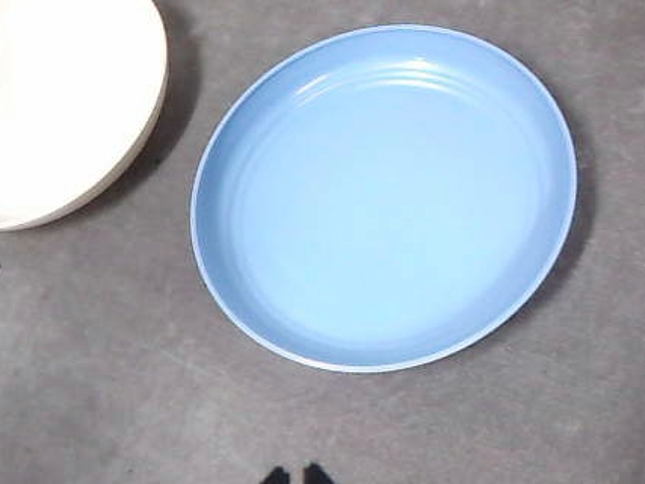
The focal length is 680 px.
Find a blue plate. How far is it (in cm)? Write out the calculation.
Position in the image: (382, 201)
Endpoints: (192, 198), (574, 198)
Size in pixels = 574 - 192 = 382 px
True size ≈ 19.8 cm
Depth = focal length * true size / size in pixels = 680 * 19.8 / 382 = 35.2 cm
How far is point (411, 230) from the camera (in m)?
0.363
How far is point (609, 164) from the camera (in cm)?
35.2
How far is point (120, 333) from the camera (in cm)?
39.4
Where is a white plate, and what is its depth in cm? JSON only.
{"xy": [30, 103], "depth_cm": 46.5}
